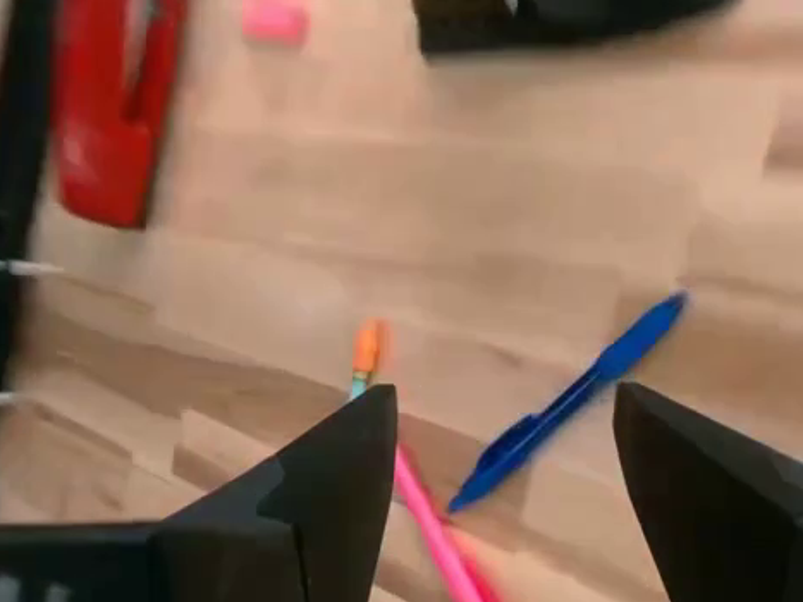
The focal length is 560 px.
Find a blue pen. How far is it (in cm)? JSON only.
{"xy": [504, 456], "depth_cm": 24.5}
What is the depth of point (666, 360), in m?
0.219
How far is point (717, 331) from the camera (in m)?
0.212
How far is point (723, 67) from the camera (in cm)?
21.7
